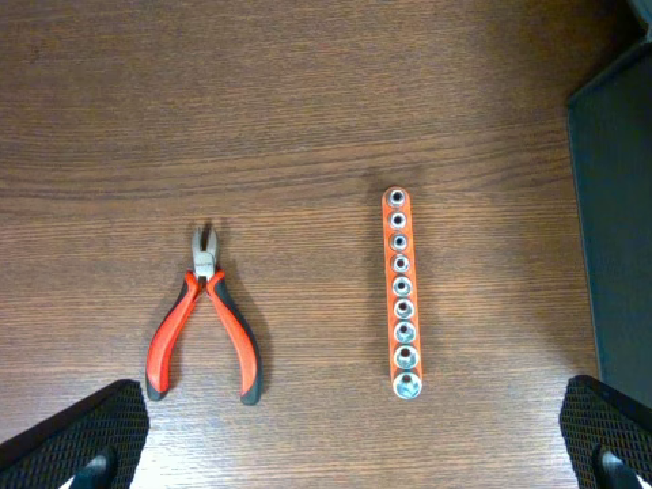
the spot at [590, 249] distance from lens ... 24.6 centimeters
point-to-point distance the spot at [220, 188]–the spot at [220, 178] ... 0.6 centimeters
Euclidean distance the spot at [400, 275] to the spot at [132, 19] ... 23.1 centimeters
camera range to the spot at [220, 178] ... 27.9 centimeters
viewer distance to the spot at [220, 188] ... 27.9 centimeters
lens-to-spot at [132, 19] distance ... 28.5 centimeters
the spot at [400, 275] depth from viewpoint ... 25.1 centimeters
